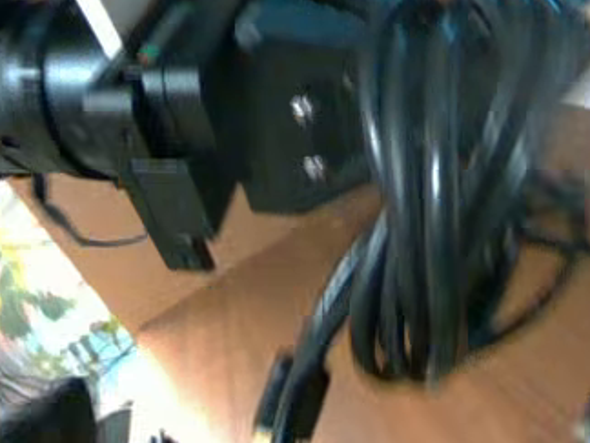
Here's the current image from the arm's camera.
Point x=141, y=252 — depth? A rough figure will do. roughly 102 centimeters
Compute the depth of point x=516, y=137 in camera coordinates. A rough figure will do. roughly 11 centimeters
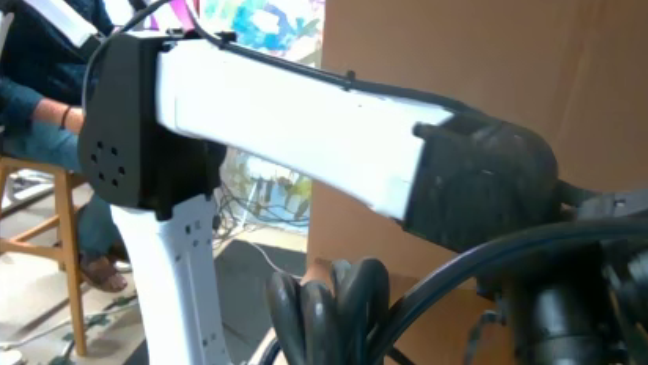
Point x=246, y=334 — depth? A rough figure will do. roughly 199 centimeters
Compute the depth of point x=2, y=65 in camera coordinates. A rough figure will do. roughly 144 centimeters
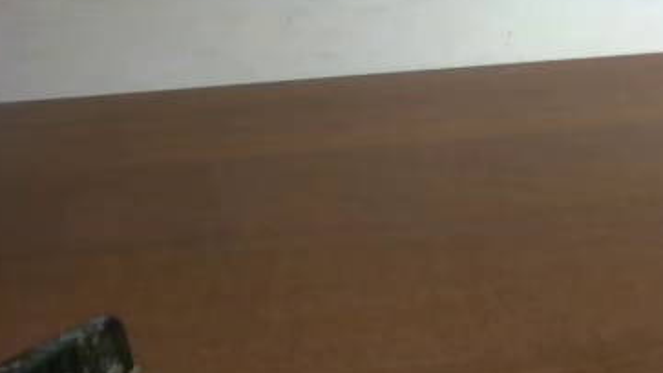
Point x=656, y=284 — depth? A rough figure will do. roughly 32 centimeters
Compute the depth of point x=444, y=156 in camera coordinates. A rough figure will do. roughly 47 centimeters
